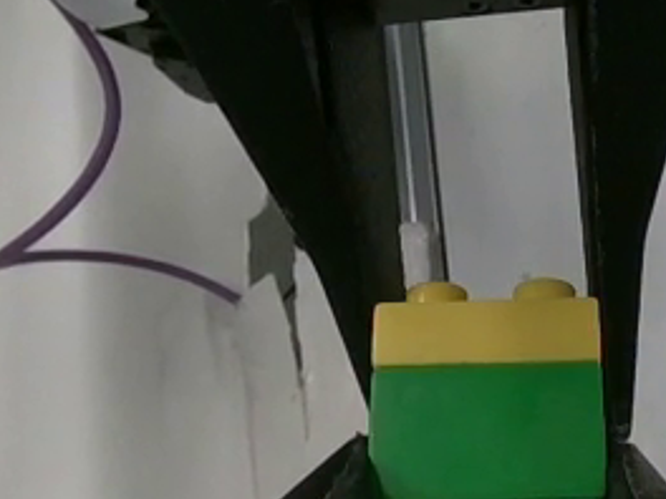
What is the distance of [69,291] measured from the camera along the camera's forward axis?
0.753m

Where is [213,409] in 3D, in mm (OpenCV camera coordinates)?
(-71, 98, 621)

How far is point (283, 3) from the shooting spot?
0.124 metres

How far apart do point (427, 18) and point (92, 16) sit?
12.72 inches

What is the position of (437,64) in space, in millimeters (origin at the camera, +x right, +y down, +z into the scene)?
(59, -101, 552)

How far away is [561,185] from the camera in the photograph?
0.475m

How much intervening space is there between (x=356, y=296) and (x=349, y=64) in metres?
0.034

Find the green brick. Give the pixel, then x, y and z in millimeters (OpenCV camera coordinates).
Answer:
(488, 414), at (21, 22, 130)

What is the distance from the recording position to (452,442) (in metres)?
0.129

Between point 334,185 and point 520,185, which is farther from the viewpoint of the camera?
point 520,185

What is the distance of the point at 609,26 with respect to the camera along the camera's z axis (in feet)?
0.397

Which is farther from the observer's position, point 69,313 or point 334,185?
point 69,313

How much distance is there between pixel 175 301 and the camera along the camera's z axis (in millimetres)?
671

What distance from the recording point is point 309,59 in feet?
0.427

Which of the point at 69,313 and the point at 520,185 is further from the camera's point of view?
the point at 69,313

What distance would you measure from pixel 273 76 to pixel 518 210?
1.218ft

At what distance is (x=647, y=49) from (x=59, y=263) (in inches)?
27.04

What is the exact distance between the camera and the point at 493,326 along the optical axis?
0.135m
